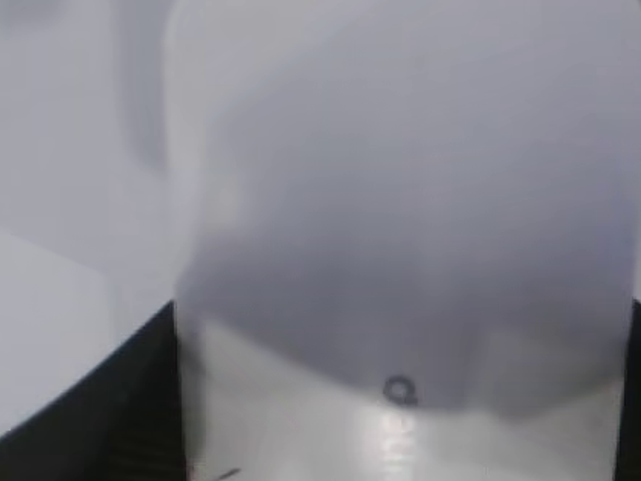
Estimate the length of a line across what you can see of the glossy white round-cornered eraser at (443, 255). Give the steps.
True size ~ 6.1 cm
Edge pixels: (179, 255), (634, 255)
Apparent size = 634 - 179 = 455 px
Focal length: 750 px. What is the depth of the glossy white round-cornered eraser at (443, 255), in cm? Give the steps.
Depth = focal length * true size / apparent size = 750 * 6.1 / 455 = 10.1 cm
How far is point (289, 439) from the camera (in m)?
0.11
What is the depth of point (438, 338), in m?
0.10
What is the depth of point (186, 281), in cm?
10.2
